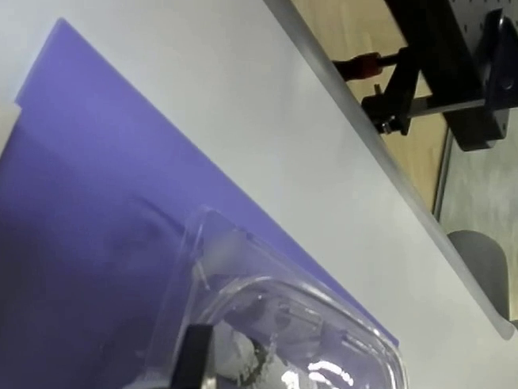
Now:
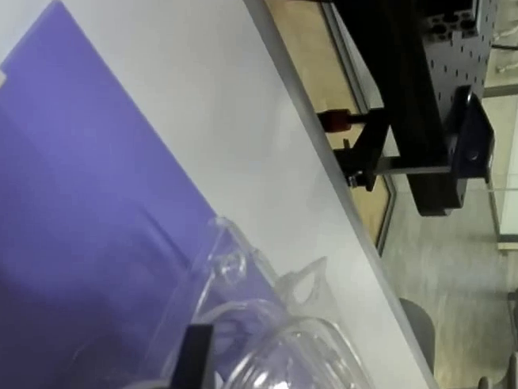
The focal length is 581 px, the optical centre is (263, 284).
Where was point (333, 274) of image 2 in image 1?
[373, 222]
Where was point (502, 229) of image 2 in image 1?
out of view
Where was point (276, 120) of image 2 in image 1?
[293, 84]
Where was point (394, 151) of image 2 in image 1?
[426, 91]
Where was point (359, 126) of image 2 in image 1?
[390, 68]
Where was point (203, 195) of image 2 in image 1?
[226, 172]
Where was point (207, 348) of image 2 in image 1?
on the gripper
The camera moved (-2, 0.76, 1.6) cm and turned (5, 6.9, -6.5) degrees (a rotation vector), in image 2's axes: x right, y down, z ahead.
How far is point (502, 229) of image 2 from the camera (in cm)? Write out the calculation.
In image 1: out of view, so can't triangulate
Depth: about 548.8 cm
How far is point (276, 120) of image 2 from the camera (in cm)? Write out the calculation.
In image 1: (293, 84)
Lens distortion: small
With the camera's turn undone = (293, 84) rotated by (-5, -6.9, 6.5) degrees = (242, 140)
Shift in x = 242 - 276 = -34 px
Pixels from centre = 242 - 263 = -21 px
Depth = (focal length * move right - pixels from centre * move ahead) / shift = (581 * (-2) - (-21) * 1.6) / (-34) = (-1162 - (-33.6)) / (-34) = -1128.4 / (-34) = 33.2 cm
